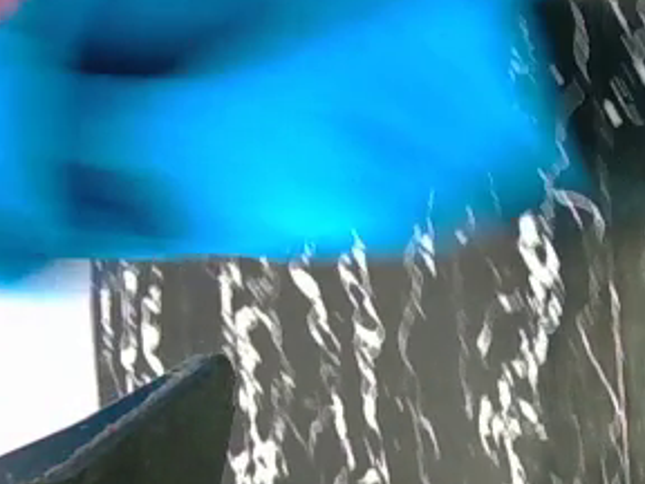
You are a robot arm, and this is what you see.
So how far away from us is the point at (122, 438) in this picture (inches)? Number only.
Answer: 4.4
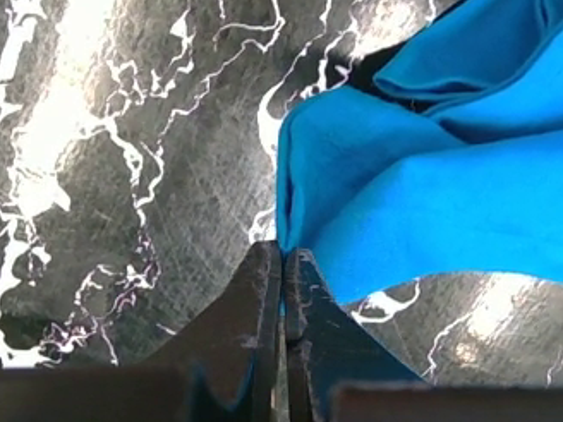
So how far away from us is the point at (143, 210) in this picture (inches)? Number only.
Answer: 10.2
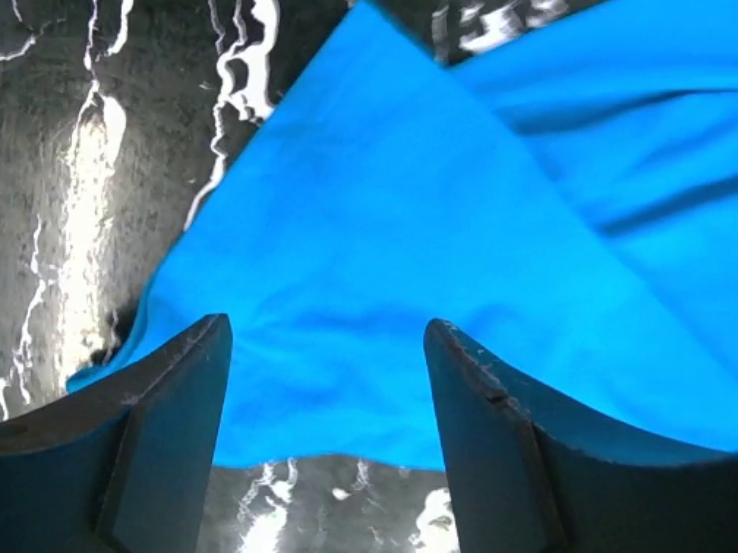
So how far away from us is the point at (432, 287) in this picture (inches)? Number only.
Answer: 10.0
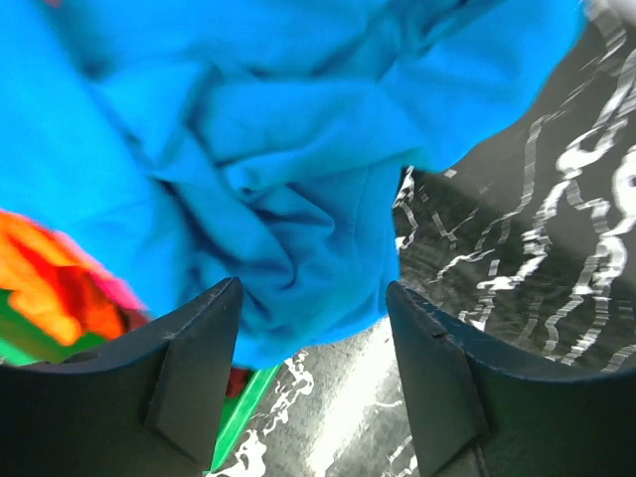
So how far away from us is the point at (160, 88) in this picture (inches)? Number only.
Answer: 4.9
